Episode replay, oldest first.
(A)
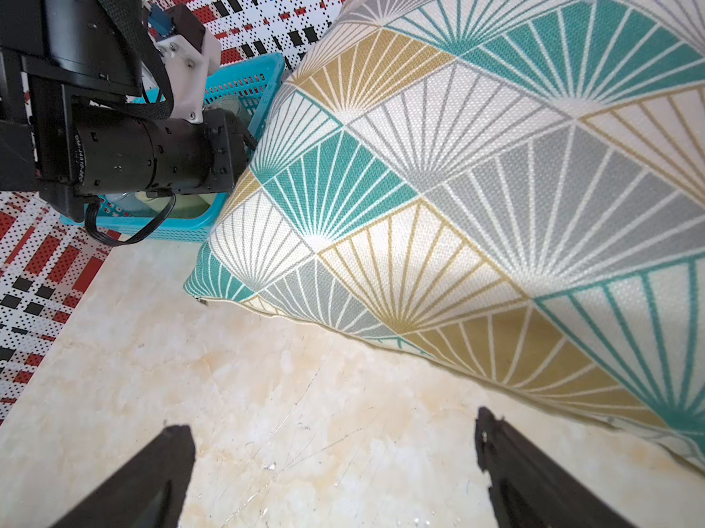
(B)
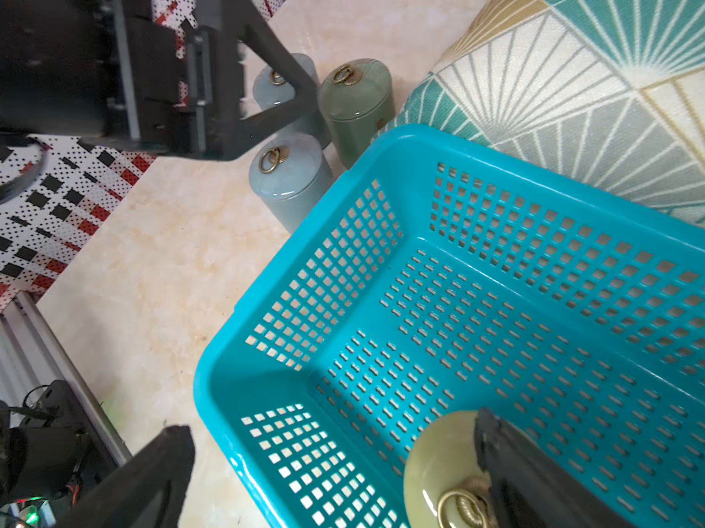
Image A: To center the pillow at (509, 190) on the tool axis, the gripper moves 87 mm to the right and 54 mm up.
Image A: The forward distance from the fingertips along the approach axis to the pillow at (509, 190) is 92 mm.
